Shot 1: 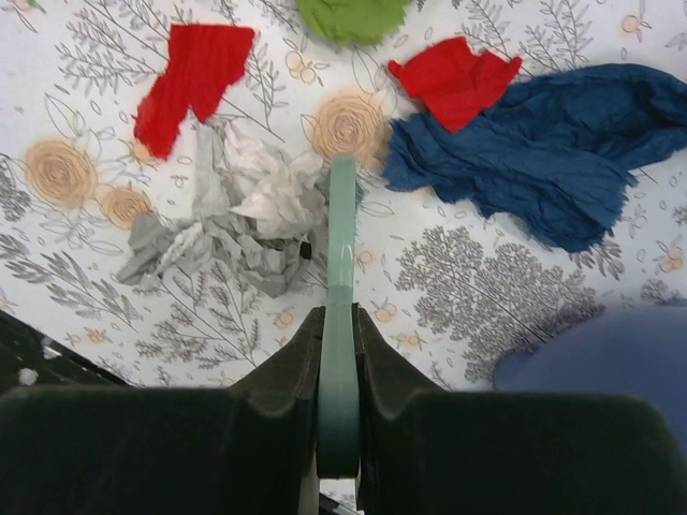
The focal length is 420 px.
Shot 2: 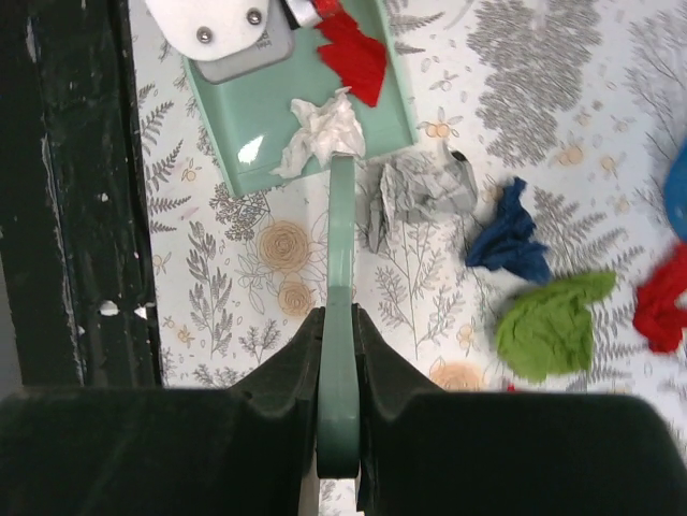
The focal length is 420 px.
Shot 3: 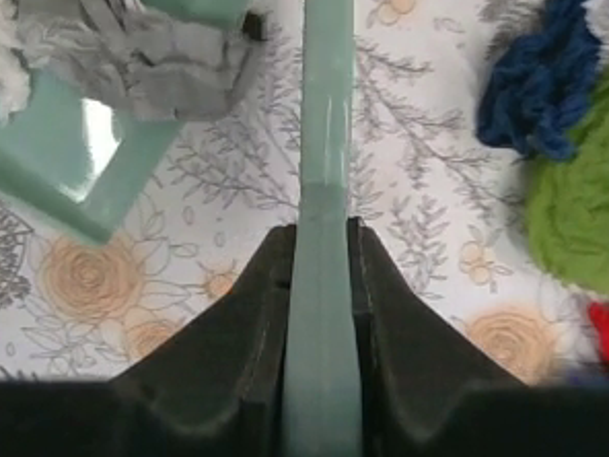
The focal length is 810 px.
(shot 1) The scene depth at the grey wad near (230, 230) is 25.1 cm.
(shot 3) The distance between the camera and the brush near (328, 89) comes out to 15.1 cm.
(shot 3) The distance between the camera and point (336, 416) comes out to 9.3 cm.
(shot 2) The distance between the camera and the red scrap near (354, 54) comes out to 29.5 cm.
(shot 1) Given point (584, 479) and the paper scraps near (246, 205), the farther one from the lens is the paper scraps near (246, 205).
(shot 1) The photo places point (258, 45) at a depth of 22.5 cm.
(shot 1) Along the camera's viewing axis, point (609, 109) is 23.4 cm out.
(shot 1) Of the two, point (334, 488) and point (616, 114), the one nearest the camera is point (616, 114).
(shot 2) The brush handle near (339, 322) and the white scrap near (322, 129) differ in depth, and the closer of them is the brush handle.
